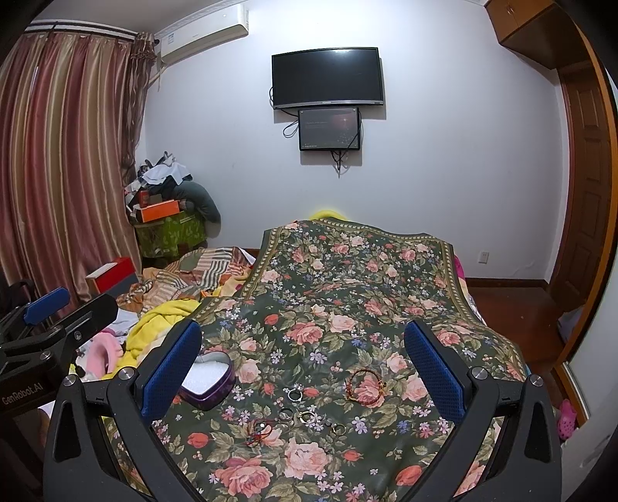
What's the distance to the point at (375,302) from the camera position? It's 56 cm away.
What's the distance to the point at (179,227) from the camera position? It's 156 cm away.
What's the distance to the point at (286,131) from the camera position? It's 150 cm away.
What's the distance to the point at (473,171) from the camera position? It's 127 cm away.
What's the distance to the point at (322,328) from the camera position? It's 42 cm away.
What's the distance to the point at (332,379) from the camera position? It's 33 cm away.
